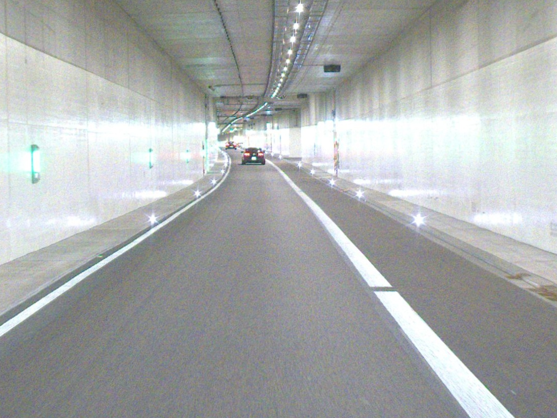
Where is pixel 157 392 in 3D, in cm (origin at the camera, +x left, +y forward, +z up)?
(77, 1119, -116)

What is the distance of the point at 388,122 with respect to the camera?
67.9 metres

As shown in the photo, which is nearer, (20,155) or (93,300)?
(93,300)

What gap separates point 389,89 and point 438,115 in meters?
20.5

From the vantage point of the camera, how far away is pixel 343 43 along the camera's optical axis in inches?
2275

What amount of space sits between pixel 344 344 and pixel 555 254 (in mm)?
11589

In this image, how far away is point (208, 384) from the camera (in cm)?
1163

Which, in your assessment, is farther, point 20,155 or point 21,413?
point 20,155

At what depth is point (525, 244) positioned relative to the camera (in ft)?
91.9

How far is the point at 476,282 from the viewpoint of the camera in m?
20.7

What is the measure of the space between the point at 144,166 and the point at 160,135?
604cm

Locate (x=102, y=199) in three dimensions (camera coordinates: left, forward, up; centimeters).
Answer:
(336, 3358, 17)

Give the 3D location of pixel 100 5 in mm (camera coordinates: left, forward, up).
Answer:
(3389, 33393, 3859)

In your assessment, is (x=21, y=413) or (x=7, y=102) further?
(x=7, y=102)

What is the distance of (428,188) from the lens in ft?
162

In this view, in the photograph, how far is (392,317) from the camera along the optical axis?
1622 centimetres

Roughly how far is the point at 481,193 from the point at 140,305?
19.6m

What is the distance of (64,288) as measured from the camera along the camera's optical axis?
19.3 metres

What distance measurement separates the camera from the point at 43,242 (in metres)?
25.3

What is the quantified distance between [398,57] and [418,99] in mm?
9308

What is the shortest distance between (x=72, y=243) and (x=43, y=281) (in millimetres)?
8054

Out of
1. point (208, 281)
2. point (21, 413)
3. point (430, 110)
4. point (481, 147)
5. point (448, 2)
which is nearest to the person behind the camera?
point (21, 413)

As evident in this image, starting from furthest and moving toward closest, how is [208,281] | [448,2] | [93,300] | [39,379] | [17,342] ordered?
[448,2]
[208,281]
[93,300]
[17,342]
[39,379]
